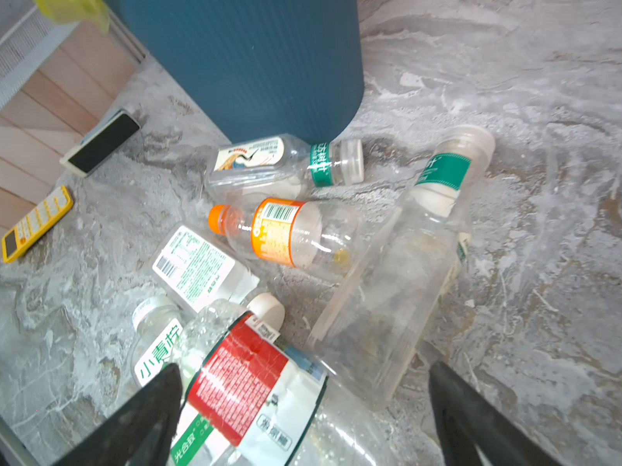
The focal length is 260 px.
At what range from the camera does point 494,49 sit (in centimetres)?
28.9

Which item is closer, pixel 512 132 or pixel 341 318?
pixel 341 318

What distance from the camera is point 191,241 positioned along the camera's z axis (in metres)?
0.265

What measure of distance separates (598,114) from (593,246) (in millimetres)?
116

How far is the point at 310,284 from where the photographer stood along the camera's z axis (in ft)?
0.812

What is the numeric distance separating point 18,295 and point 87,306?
0.185m

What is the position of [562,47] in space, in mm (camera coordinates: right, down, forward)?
(248, -172, 262)

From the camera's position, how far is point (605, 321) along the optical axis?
0.171 meters

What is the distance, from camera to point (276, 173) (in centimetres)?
24.8

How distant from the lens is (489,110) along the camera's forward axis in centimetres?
26.0

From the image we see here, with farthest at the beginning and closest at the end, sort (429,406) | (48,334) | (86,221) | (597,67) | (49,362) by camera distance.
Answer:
(86,221) → (48,334) → (49,362) → (597,67) → (429,406)

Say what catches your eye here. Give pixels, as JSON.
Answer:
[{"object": "tall clear bottle", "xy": [393, 282]}]

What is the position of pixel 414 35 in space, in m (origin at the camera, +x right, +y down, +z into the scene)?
(0.137, -0.245, 0.343)

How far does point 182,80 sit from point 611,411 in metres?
0.377

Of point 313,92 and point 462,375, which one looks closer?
point 462,375

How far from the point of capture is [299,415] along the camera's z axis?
139 millimetres

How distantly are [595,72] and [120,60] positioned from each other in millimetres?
935

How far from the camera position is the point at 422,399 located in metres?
0.185
